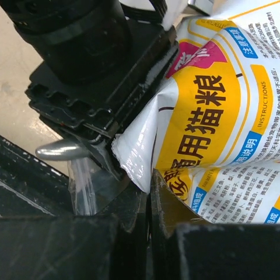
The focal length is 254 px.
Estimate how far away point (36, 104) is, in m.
0.168
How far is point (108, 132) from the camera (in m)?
0.143
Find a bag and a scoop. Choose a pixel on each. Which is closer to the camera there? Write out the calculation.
Bag: at (261, 117), depth ≈ 14.7 cm
Scoop: at (57, 150), depth ≈ 18.4 cm
Comparison: 14.7 < 18.4
Answer: bag
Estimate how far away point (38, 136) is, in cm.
38.9
